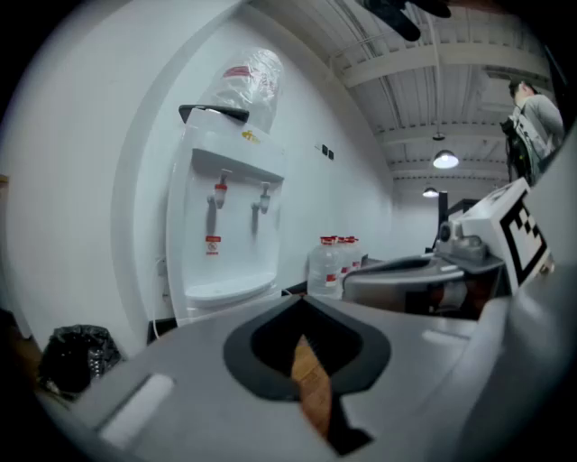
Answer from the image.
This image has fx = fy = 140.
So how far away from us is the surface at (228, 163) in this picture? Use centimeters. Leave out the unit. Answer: 26.1
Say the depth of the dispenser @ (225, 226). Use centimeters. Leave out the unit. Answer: 29.0
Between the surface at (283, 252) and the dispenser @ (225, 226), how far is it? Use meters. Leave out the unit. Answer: 0.695
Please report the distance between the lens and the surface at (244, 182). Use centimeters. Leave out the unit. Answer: 31.3
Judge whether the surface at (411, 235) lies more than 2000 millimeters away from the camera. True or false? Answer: true
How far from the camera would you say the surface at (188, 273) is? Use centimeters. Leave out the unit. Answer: 22.7
